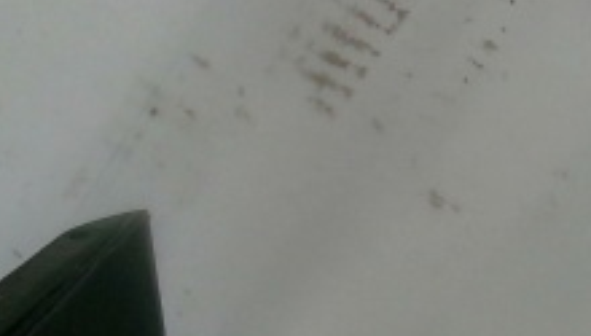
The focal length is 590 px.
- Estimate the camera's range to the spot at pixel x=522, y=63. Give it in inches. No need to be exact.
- 10 in.
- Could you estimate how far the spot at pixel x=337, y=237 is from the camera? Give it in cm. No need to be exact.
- 27 cm.
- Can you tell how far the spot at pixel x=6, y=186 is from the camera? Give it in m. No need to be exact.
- 0.29 m.
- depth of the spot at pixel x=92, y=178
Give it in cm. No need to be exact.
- 29 cm.
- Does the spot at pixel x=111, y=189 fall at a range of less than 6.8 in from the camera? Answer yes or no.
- No.
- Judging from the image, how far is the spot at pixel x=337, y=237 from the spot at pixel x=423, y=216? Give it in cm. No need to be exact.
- 4 cm.
